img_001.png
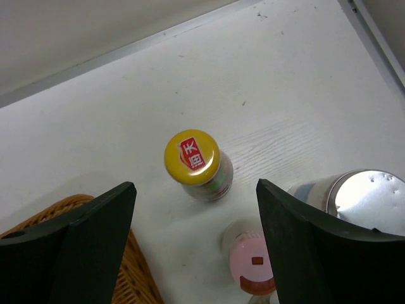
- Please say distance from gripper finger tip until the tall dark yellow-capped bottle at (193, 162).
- 2.2 cm
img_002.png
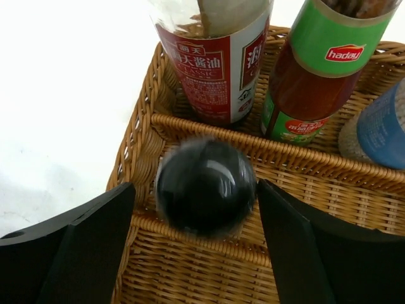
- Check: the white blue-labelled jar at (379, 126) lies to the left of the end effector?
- no
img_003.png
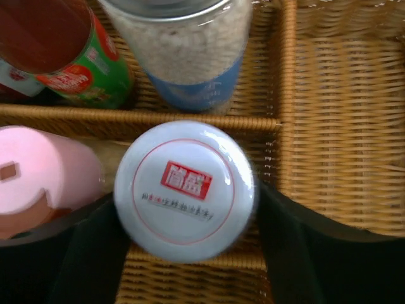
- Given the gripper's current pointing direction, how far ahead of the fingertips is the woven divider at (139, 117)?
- 4.0 cm
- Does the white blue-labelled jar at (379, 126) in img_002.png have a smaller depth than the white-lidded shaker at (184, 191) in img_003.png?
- no
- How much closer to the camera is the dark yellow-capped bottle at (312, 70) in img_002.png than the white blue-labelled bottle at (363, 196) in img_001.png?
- 4.6 cm
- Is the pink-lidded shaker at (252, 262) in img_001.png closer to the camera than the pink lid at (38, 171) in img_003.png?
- no
